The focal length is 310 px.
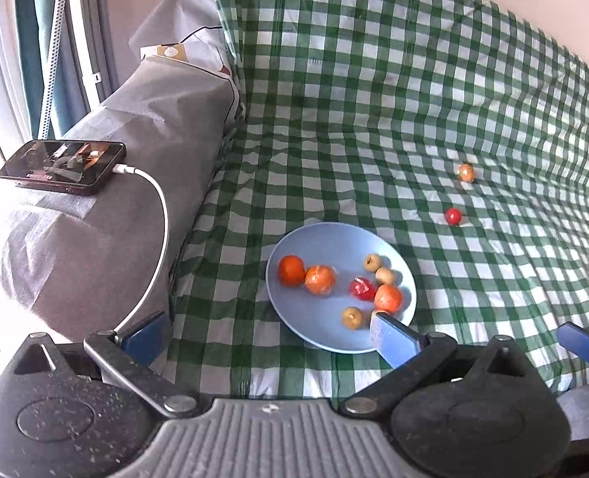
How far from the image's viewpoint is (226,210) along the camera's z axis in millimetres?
453

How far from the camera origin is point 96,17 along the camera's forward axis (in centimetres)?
58.7

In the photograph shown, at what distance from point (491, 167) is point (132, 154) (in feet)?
2.566

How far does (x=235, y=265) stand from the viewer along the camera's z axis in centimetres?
39.3

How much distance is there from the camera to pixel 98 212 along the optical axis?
0.234 metres

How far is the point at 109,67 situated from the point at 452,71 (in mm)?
1012

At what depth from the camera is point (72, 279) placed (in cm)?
19.6

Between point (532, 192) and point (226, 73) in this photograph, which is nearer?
point (226, 73)

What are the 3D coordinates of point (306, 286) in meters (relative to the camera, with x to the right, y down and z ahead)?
(0.015, 0.059, 0.380)

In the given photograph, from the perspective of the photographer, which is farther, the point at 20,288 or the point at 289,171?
the point at 289,171

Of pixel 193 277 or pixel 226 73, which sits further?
pixel 226 73

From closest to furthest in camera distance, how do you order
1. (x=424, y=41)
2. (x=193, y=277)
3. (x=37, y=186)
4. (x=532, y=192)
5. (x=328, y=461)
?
(x=328, y=461), (x=37, y=186), (x=193, y=277), (x=424, y=41), (x=532, y=192)

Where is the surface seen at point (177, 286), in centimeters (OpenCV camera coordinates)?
(-14.1, 5.8, 34.9)

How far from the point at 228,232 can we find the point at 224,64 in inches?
13.81

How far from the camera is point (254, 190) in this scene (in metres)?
0.496

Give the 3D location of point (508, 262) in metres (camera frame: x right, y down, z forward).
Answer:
(0.400, 0.043, 0.469)

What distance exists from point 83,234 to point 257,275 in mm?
220

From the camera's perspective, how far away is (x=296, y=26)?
0.548m

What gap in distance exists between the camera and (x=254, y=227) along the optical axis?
0.447m

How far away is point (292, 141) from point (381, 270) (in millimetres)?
350

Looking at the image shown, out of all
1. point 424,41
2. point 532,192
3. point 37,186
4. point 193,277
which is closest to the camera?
point 37,186

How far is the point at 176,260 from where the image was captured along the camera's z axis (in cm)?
37.1

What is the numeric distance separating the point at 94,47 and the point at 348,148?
0.802m
